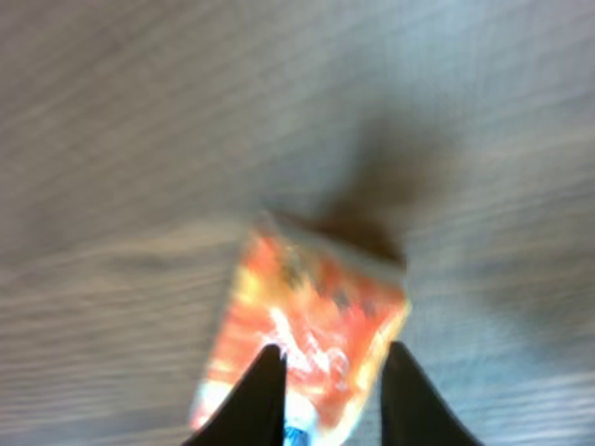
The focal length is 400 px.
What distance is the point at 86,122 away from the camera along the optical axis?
0.493ft

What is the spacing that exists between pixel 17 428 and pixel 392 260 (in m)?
0.186

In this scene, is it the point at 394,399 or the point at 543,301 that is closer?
the point at 394,399

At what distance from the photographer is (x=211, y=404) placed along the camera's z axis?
0.158 meters

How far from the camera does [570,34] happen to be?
0.108 m

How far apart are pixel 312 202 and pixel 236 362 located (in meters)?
0.064

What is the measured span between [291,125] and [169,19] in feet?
0.175

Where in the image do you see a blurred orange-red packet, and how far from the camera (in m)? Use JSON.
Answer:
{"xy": [301, 328], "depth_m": 0.128}

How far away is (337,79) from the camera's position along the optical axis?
0.414ft

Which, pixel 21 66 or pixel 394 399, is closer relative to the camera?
pixel 394 399

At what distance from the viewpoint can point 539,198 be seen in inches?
4.68

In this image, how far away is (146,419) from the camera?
0.173 metres

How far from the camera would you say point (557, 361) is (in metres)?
0.128

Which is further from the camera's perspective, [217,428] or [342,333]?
[342,333]

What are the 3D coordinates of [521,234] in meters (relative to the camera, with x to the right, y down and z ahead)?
(0.071, 0.004, 0.122)

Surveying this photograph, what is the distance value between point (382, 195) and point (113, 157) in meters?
0.097

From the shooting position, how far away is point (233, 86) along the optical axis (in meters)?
0.135

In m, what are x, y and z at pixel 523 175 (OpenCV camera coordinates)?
(0.070, -0.015, 0.119)
